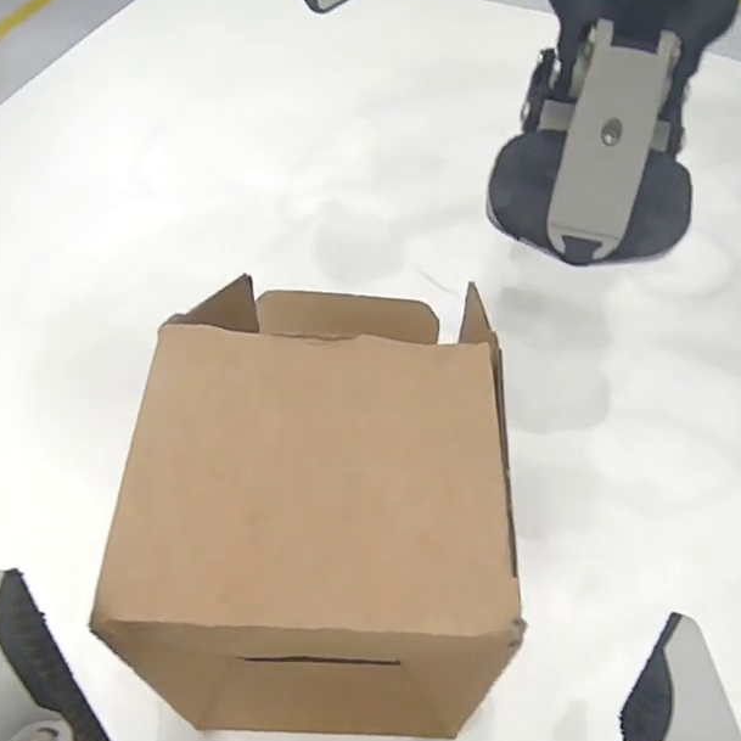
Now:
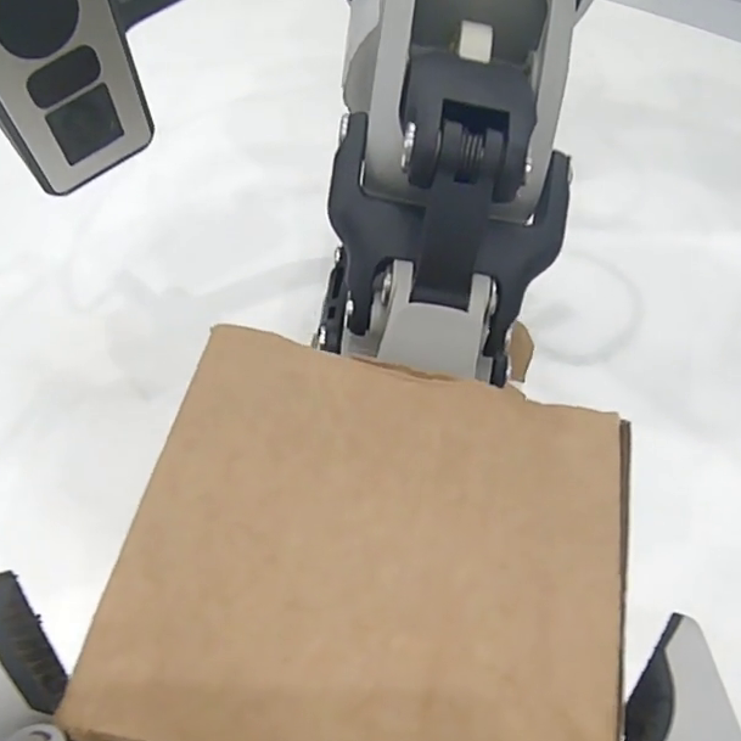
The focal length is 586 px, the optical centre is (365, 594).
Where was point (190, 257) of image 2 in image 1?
[206, 266]
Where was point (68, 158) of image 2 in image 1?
moved
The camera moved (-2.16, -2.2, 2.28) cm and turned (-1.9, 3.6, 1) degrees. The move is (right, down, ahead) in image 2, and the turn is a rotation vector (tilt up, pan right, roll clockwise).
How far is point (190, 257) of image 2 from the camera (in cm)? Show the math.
Match in image 1: (206, 266)
Lens distortion: too large to triangulate
Estimated depth ≈ 23.4 cm
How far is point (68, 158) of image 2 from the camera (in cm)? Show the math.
Match in image 1: it moved, so can't triangulate
Estimated depth ≈ 14.2 cm
